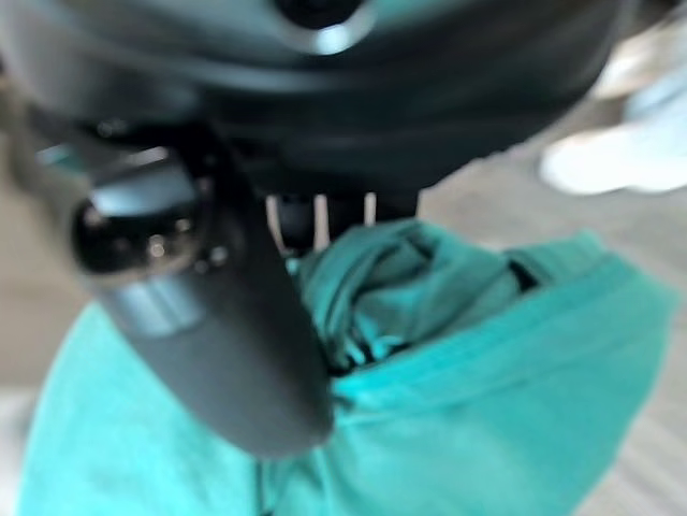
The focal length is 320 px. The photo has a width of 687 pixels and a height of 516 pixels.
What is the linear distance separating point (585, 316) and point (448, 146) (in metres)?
0.09

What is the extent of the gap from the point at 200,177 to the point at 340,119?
2.8cm

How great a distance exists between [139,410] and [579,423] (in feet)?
0.51

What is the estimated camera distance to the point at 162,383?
76 mm

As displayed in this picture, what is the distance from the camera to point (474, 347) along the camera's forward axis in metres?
0.11

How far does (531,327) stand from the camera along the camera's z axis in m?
0.11

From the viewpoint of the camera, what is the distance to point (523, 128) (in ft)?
0.20

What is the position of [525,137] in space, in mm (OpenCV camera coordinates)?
(37, -27, 65)

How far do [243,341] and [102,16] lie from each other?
2.28 inches

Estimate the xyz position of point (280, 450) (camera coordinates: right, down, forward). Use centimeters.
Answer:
(-1.9, 5.6, 9.8)

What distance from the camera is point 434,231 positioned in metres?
0.12

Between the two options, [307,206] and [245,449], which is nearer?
[245,449]

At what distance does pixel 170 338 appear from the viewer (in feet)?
0.21

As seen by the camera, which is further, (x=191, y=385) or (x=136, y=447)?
(x=136, y=447)

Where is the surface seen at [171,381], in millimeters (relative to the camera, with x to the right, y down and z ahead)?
(-40, 26, 75)

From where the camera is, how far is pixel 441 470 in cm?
11.2

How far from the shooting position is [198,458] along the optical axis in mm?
112

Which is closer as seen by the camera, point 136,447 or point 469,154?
point 469,154

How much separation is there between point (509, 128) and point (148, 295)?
74 millimetres

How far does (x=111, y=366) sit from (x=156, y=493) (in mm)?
48

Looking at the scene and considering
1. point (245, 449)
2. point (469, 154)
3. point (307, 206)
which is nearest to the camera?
point (469, 154)

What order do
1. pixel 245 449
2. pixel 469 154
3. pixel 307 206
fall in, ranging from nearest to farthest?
1. pixel 469 154
2. pixel 245 449
3. pixel 307 206

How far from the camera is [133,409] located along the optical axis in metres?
0.12
